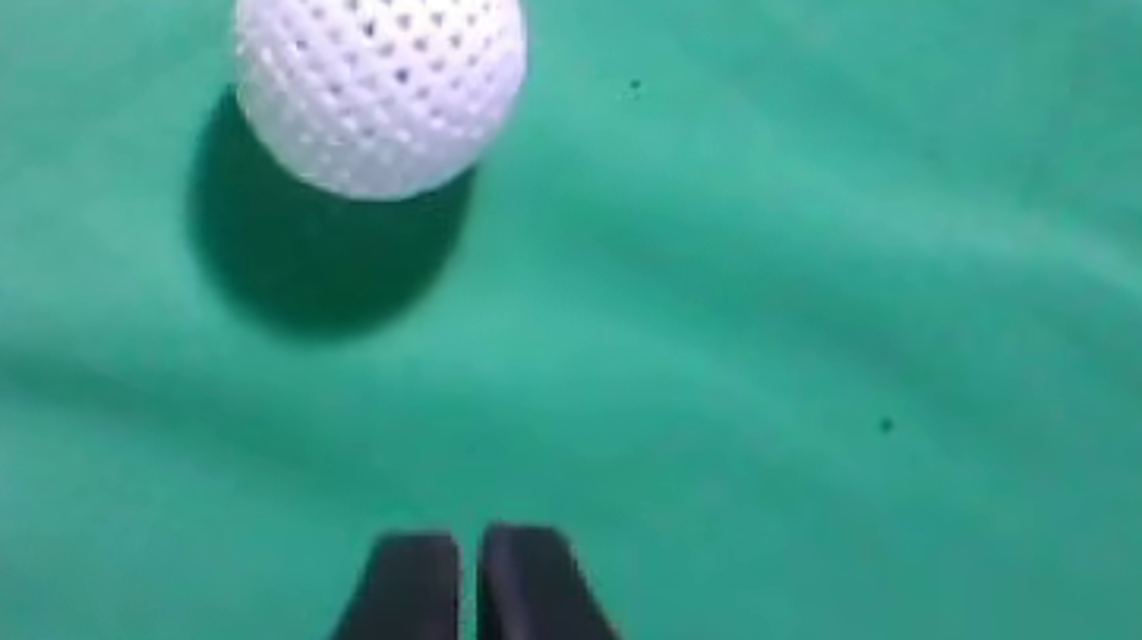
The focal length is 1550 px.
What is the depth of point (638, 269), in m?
0.237
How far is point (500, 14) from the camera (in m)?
0.205
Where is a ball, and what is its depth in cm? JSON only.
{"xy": [380, 52], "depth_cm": 19.7}
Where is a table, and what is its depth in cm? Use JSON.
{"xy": [1083, 168], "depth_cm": 24.2}
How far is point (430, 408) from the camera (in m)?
0.234
